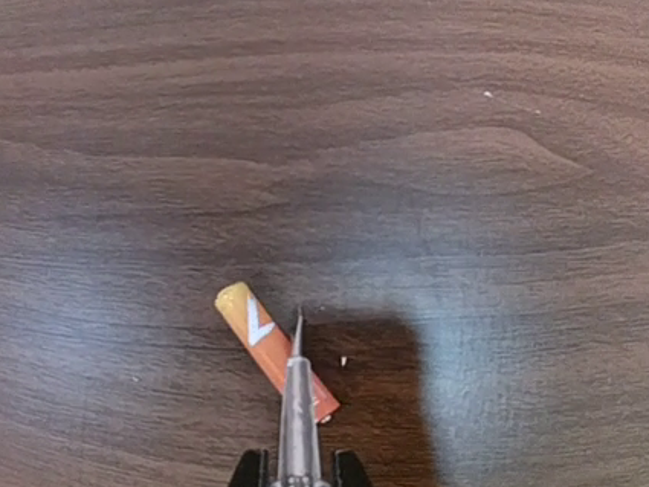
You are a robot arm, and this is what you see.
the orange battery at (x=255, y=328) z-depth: 138 millimeters
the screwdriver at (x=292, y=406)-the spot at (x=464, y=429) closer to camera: The screwdriver at (x=292, y=406)
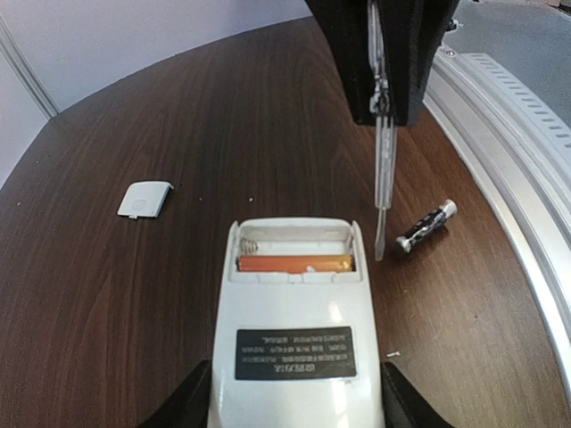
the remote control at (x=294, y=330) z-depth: 91 millimeters
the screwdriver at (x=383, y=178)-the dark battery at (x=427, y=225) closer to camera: The screwdriver
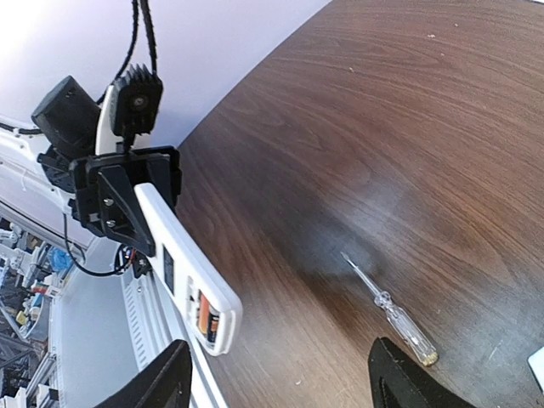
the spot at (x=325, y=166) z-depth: 337 millimeters
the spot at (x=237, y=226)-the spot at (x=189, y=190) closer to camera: The spot at (x=237, y=226)
